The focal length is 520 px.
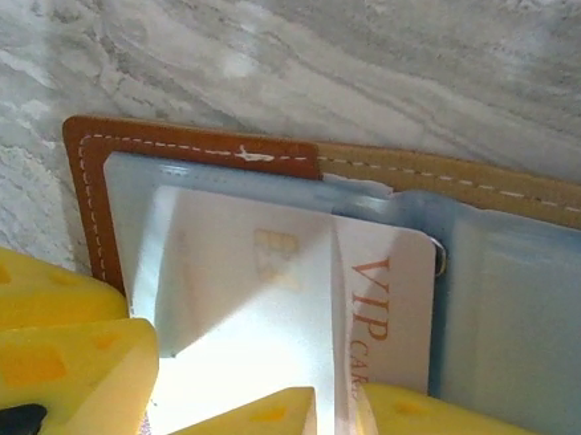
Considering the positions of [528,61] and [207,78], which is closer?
[528,61]

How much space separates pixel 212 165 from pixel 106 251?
0.040 metres

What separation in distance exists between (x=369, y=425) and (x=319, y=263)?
0.027 meters

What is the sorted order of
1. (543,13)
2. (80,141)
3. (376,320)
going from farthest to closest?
(80,141)
(376,320)
(543,13)

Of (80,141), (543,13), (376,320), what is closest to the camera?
(543,13)

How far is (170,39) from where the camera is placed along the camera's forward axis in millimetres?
94

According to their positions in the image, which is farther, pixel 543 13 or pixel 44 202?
pixel 44 202

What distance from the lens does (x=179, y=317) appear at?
110mm

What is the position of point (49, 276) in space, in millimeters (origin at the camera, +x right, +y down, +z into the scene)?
(-51, 13, 116)

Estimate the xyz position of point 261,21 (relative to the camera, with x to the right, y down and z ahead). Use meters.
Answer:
(-0.004, -0.032, 0.084)

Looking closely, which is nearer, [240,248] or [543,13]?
[543,13]

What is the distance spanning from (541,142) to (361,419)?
5.4 centimetres

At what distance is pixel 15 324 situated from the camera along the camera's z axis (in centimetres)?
10.7

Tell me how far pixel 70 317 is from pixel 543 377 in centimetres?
9.3

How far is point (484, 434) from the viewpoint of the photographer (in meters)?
0.069

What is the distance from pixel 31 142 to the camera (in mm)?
123

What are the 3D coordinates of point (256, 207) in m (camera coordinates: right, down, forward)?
(-0.006, -0.002, 0.090)

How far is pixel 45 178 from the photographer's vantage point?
126mm

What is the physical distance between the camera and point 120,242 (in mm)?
114

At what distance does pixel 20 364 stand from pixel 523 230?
8.3 centimetres

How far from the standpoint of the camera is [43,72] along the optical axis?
0.113m

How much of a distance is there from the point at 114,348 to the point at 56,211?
0.045 m

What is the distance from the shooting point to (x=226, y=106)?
93 millimetres
